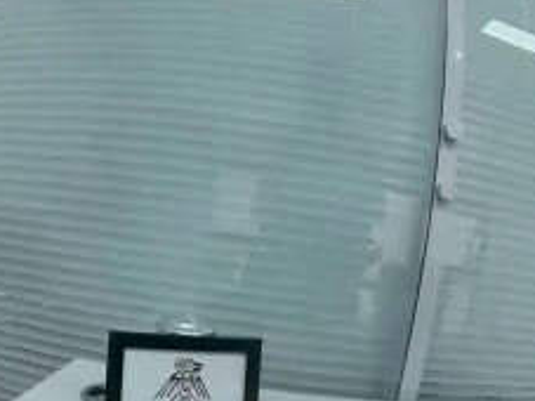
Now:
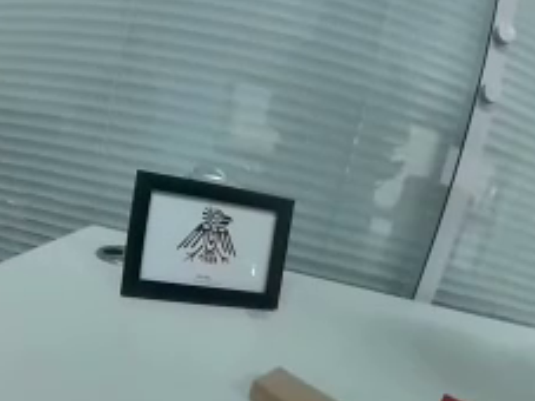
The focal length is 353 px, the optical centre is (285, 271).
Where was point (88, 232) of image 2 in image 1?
[71, 369]
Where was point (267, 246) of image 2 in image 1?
[240, 386]
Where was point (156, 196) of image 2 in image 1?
[129, 352]
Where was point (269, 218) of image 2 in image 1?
[240, 358]
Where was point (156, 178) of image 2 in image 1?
[127, 335]
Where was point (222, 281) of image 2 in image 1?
out of view
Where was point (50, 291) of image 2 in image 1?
out of view
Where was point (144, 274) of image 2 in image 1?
out of view
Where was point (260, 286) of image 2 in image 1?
out of view
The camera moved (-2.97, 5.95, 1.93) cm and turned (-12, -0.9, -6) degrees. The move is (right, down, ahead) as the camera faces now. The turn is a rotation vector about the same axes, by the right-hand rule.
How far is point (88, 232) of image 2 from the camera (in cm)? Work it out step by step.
Match in image 1: (71, 369)
Lens distortion: too large to triangulate
Depth by eye ~ 42.7 cm
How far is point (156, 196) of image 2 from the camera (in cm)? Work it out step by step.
Match in image 1: (129, 352)
Lens distortion: too large to triangulate
Depth by eye ~ 29.5 cm
